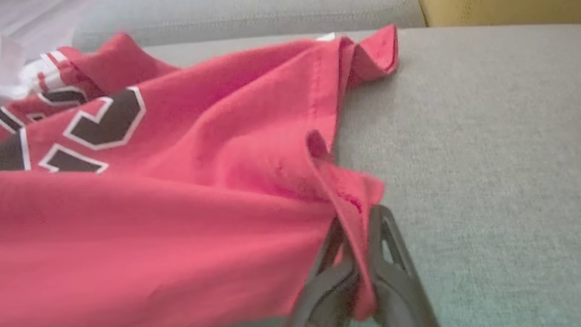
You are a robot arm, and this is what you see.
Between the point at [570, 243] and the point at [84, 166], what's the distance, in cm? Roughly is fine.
24
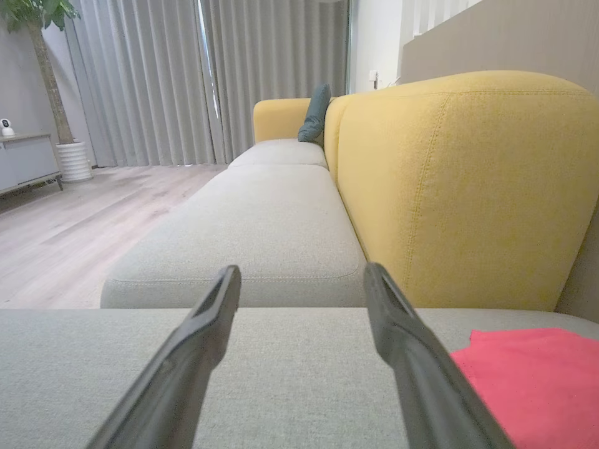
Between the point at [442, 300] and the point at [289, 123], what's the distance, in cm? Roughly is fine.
244
